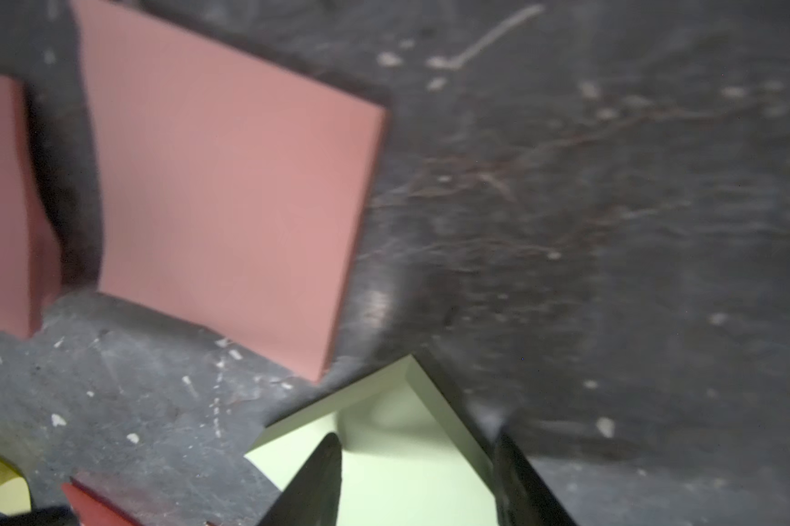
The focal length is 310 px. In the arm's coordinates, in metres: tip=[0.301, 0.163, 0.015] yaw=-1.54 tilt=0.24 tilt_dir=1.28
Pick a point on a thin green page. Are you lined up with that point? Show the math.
Thin green page: pixel (417, 467)
Going straight down, the gripper lands at: (422, 448)
Gap right in the image ≈ -0.002 m
Gap up in the image ≈ -0.007 m
Image right, in the arm's axes = (cos(yaw), sin(yaw)) = (cos(-1.54), sin(-1.54)) = (0.031, -1.000)
Image up, in the arm's axes = (-sin(yaw), cos(yaw)) = (1.000, 0.031)
Move = gap right × image right + gap up × image up = -0.002 × (0.031, -1.000) + (-0.007) × (1.000, 0.031) = (-0.007, 0.002) m
New position = tip + move = (0.301, 0.163) + (-0.007, 0.002) = (0.294, 0.165) m
Length of the move = √((-0.007)² + 0.002²) = 0.007 m
Lined up (within 0.02 m)? 0.007 < 0.02, so yes
